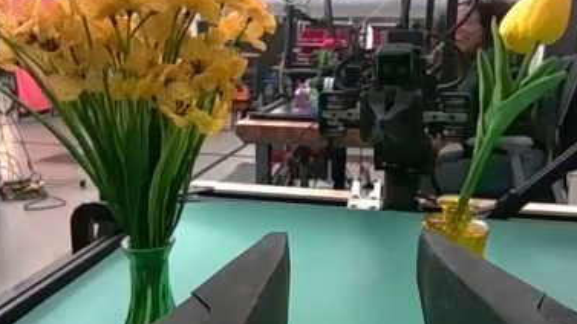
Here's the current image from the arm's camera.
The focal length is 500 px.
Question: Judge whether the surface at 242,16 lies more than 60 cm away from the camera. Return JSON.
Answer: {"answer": false}

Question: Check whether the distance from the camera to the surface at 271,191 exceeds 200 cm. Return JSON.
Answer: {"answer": false}

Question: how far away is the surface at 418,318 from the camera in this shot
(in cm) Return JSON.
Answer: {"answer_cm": 48.8}

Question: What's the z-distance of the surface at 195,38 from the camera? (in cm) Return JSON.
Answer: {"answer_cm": 28.7}

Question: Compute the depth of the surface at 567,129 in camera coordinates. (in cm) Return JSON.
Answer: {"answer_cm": 210.0}

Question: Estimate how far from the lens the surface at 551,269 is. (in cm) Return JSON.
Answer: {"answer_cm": 59.7}

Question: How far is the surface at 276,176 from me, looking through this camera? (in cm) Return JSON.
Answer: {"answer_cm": 212.1}

